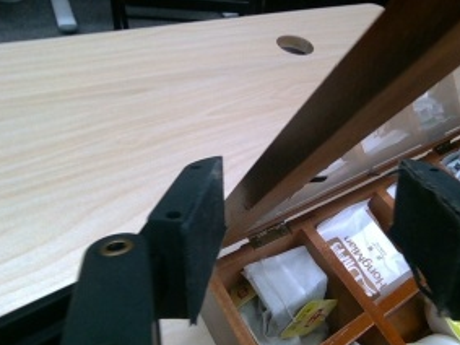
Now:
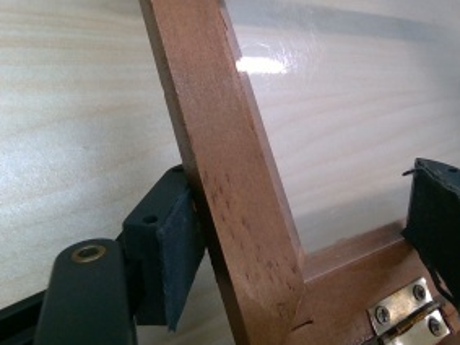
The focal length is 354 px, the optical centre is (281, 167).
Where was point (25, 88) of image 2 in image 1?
[90, 191]
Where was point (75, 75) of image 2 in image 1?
[111, 179]
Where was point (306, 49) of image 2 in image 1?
[237, 125]
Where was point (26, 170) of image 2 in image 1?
[98, 225]
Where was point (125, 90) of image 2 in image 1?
[136, 179]
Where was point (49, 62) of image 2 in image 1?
[98, 177]
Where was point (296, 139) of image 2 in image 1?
[236, 176]
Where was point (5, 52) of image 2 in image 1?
[79, 179]
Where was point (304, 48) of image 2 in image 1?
[236, 124]
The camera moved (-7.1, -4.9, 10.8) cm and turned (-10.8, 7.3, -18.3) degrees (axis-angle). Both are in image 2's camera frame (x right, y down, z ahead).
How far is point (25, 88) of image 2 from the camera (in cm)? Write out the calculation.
Same point in image 1: (90, 191)
Lens distortion: small
Corrected for the turn = (90, 191) rotated by (10.8, -7.3, 18.3) degrees = (36, 48)
Shift in y = 48 − 88 = -40 px
Pixels from centre = 48 − 167 = -119 px
Depth = (focal length × move down − pixels from centre × move ahead) ÷ shift = (354 × (-4.9) − (-119) × 10.8) ÷ (-40) = (-1734.6 − (-1285.2)) ÷ (-40) = -449.4 ÷ (-40) = 11.2 cm
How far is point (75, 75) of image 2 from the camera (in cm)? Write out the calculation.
Same point in image 1: (111, 179)
Lens distortion: small
Corrected for the turn = (111, 179) rotated by (10.8, -7.3, 18.3) degrees = (63, 44)
Shift in y = 44 − 75 = -31 px
Pixels from centre = 44 − 167 = -123 px
Depth = (focal length × move down − pixels from centre × move ahead) ÷ shift = (354 × (-4.9) − (-123) × 10.8) ÷ (-31) = (-1734.6 − (-1328.4)) ÷ (-31) = -406.2 ÷ (-31) = 13.1 cm
